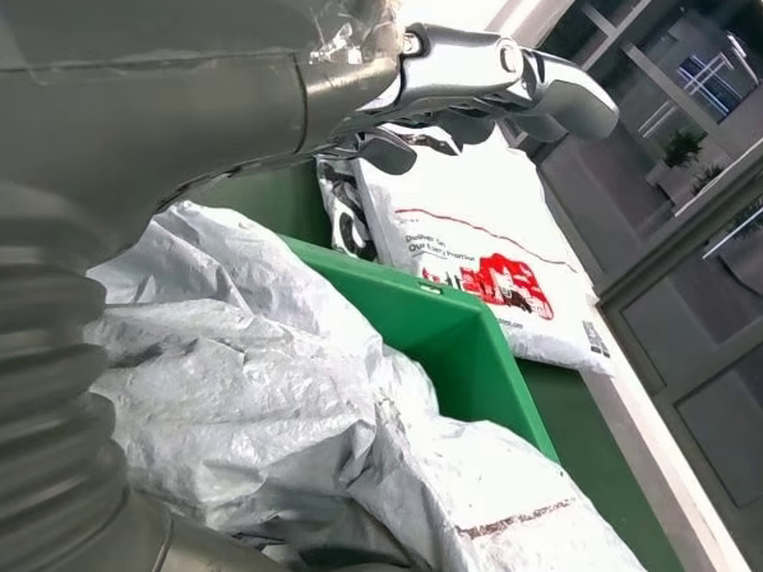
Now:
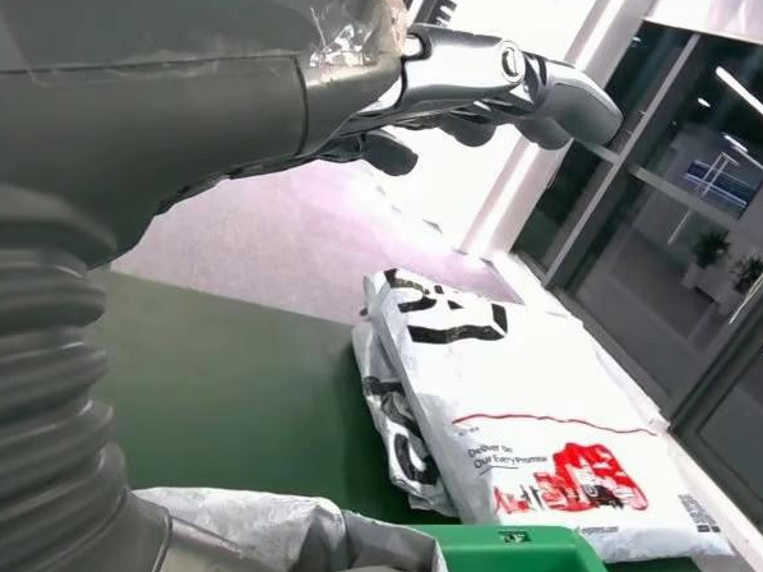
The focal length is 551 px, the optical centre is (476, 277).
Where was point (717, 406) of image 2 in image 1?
[646, 295]
